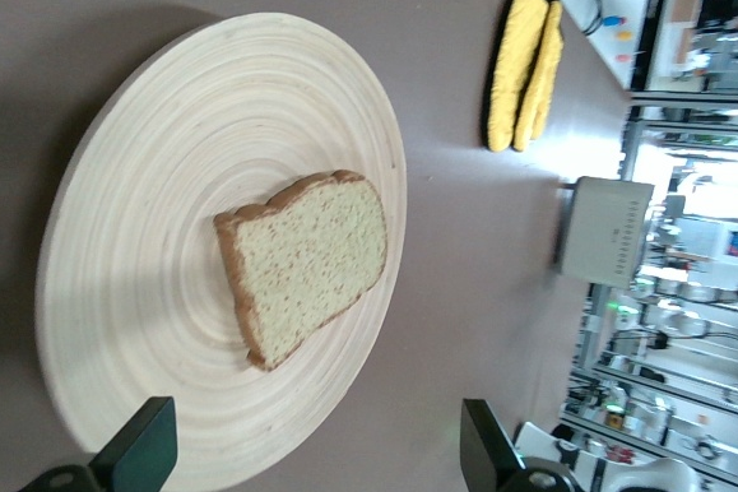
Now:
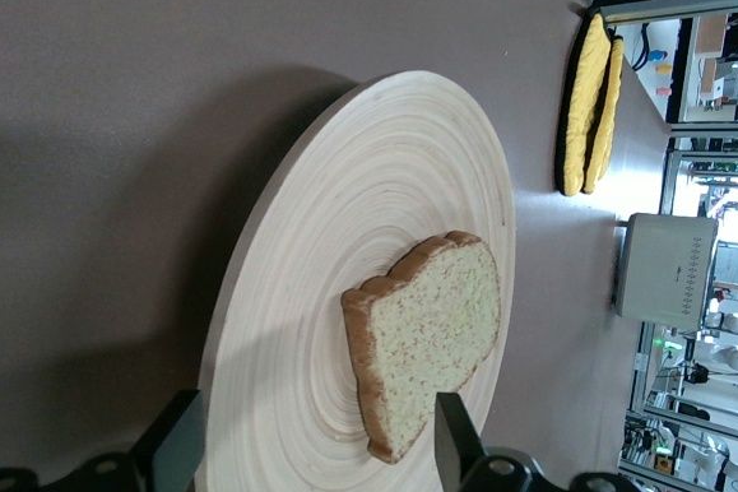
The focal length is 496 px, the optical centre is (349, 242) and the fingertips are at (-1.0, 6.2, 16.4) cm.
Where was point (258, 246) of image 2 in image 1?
[95, 154]
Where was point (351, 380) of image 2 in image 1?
[227, 296]
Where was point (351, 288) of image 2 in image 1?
[224, 212]
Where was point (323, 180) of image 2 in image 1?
[176, 107]
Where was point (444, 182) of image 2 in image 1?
[327, 123]
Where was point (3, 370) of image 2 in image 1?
out of view
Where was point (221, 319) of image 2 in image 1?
[56, 215]
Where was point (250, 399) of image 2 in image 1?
[105, 295]
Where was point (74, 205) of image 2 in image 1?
out of view
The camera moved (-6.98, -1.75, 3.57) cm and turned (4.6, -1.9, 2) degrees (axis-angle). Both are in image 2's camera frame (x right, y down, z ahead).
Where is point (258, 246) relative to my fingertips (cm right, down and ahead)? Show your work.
In image 1: (95, 154)
Lens distortion: small
With the camera's turn undone = (95, 154) rotated by (-4.6, 1.9, -2) degrees = (116, 204)
Parallax in x = 116 − 258 = -142 px
Pixels from centre = 116 − 349 = -233 px
Depth = (focal length × move right − pixels from centre × move ahead) ÷ parallax = (496 × (-6.98) − (-233) × 3.57) ÷ (-142) = (-3462.08 − (-831.81)) ÷ (-142) = -2630.27 ÷ (-142) = 18.5 cm
Right of the camera = (x − centre x) × depth ÷ focal length = (258 − 349) × 18.5 ÷ 496 = -3.4 cm
Down from the camera = (y − centre y) × depth ÷ focal length = (246 − 242) × 18.5 ÷ 496 = 0.1 cm
From the fingertips = (right, down, depth) − fingertips = (-3.4, 0.1, 18.5) − (-1.0, 6.2, 16.4) = (-2.4, -6.1, 2.1) cm
Would closing now pinch that exact spot? no
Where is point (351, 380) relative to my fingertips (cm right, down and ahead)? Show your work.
In image 1: (227, 296)
Lens distortion: small
With the camera's turn undone = (227, 296) rotated by (-4.6, 1.9, -2) degrees = (246, 340)
Parallax in x = 246 − 351 = -105 px
Pixels from centre = 246 − 349 = -103 px
Depth = (focal length × move right − pixels from centre × move ahead) ÷ parallax = (496 × (-6.98) − (-103) × 3.57) ÷ (-105) = (-3462.08 − (-367.71)) ÷ (-105) = -3094.37 ÷ (-105) = 29.5 cm
Right of the camera = (x − centre x) × depth ÷ focal length = (351 − 349) × 29.5 ÷ 496 = 0.1 cm
Down from the camera = (y − centre y) × depth ÷ focal length = (380 − 242) × 29.5 ÷ 496 = 8.2 cm
From the fingertips = (right, down, depth) − fingertips = (0.1, 8.2, 29.5) − (-1.0, 6.2, 16.4) = (1.1, 2.0, 13.1) cm
Would closing now pinch that exact spot? no
